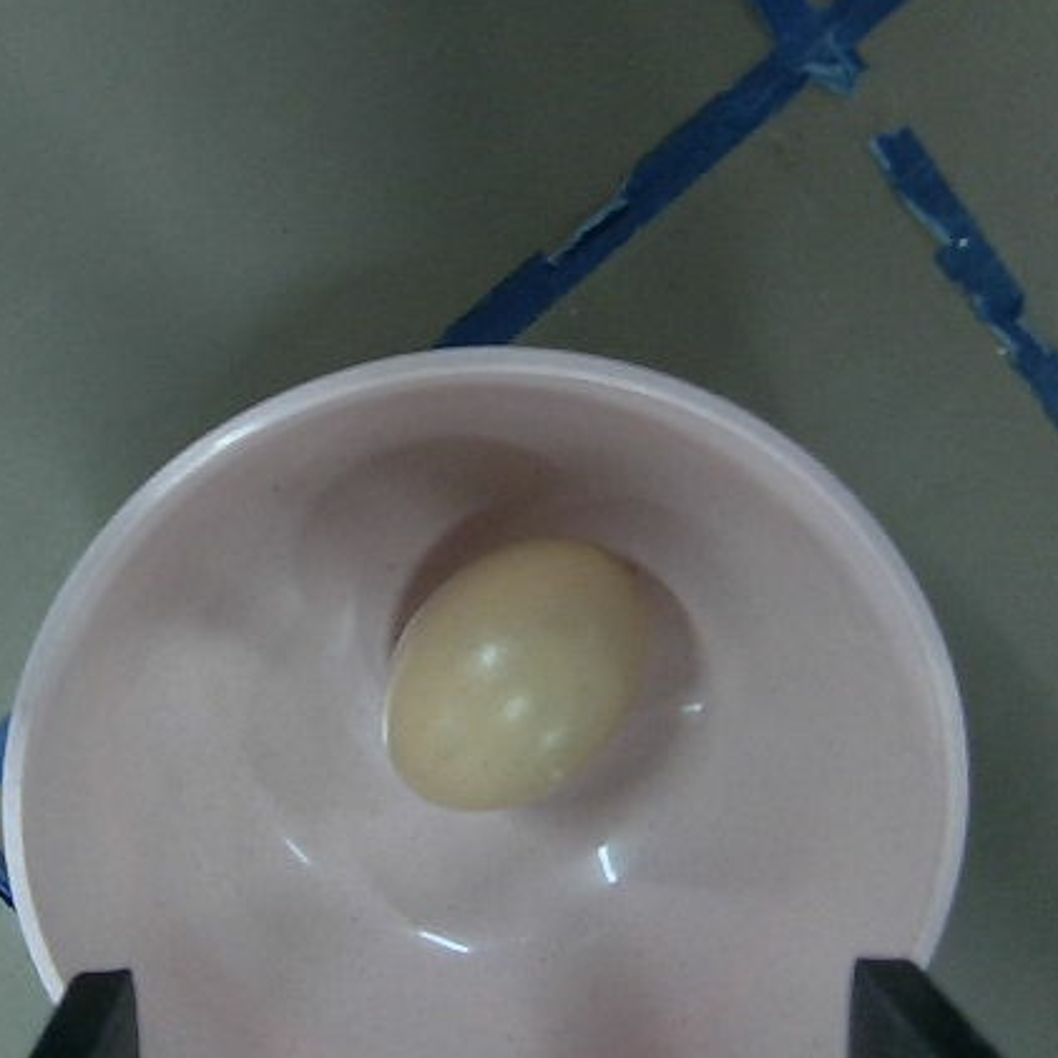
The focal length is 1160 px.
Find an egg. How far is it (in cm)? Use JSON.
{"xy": [518, 664], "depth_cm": 21.0}
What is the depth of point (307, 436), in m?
0.189
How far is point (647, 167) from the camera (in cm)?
22.1
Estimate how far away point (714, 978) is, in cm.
22.3
